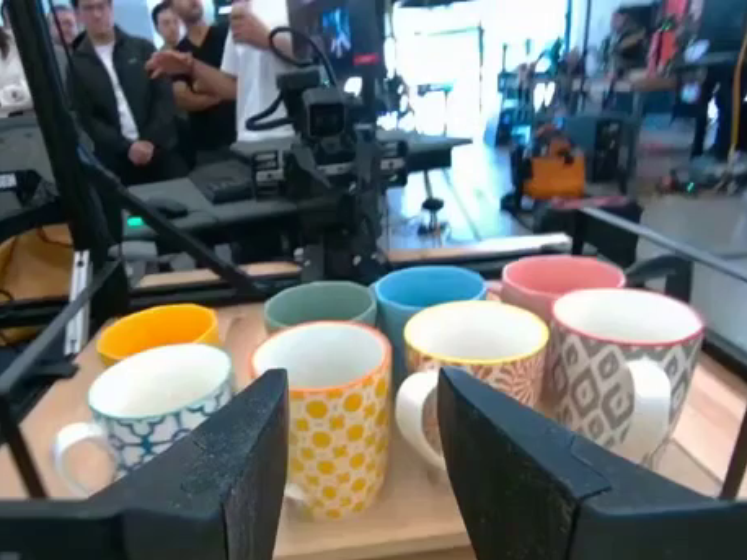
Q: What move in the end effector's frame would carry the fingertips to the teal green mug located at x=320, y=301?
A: 0.01 meters to the left; 0.11 meters down; 0.33 meters forward
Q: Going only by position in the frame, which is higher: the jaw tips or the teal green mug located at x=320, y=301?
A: the teal green mug located at x=320, y=301
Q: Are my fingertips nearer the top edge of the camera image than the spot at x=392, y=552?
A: yes
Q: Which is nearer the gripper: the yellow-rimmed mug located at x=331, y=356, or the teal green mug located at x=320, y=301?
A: the yellow-rimmed mug
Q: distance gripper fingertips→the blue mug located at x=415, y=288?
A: 0.37 meters
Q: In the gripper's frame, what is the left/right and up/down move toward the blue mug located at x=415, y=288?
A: 0.07 meters to the right; 0.10 meters down
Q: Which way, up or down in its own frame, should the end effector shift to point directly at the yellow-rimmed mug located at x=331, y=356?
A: down
